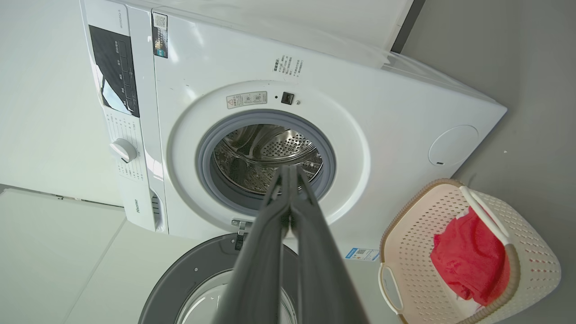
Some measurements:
What's farther from the viewpoint: the spot at (179,66) or the spot at (39,123)? -> the spot at (39,123)
Which one is deeper in the image, the spot at (430,152) or the spot at (171,203)? -> the spot at (171,203)
depth of the spot at (195,146)
A rough figure will do. -> approximately 51cm
Kindly provide the distance between the spot at (179,66) and the spot at (195,146). A rough figure will do. -> approximately 18cm
Depth of the spot at (198,292) from the viewer? A rough figure will do. -> approximately 56cm
Let me know the depth of the spot at (527,85). A rough figure will do. -> approximately 44cm
Straight-line distance, the spot at (39,123) to the spot at (527,85)? A rough figure will do. -> approximately 179cm
